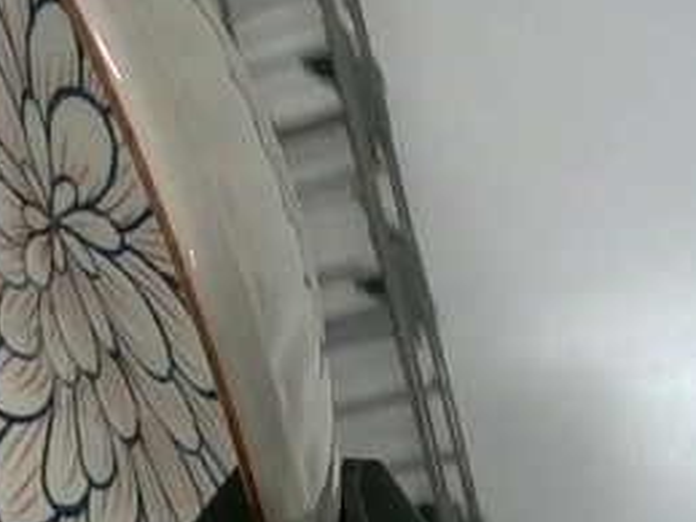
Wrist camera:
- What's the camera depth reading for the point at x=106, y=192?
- 0.188 metres.
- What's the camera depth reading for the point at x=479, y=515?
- 0.452 metres.
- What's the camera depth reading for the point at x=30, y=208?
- 0.208 metres.
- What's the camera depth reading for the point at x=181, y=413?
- 0.190 metres.
